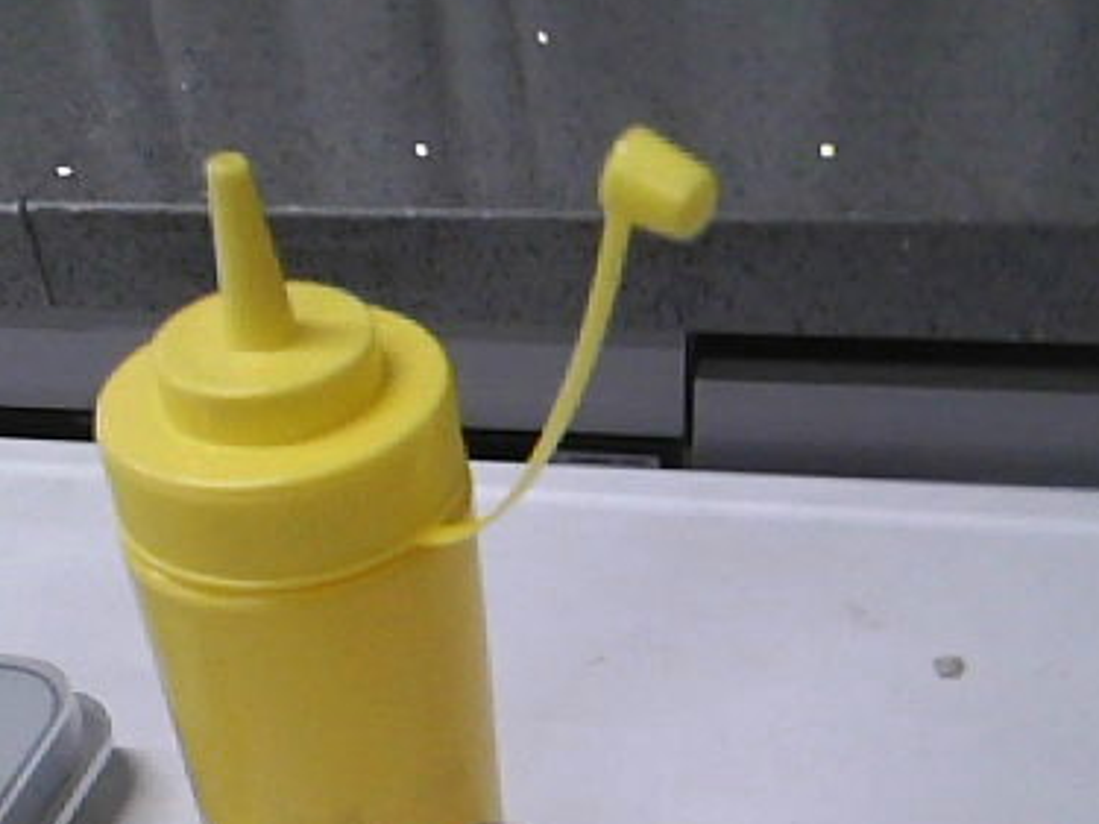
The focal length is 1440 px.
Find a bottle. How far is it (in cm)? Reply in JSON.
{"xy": [276, 432], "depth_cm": 22.7}
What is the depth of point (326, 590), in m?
0.236
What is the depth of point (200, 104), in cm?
56.1
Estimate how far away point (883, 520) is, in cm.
46.8
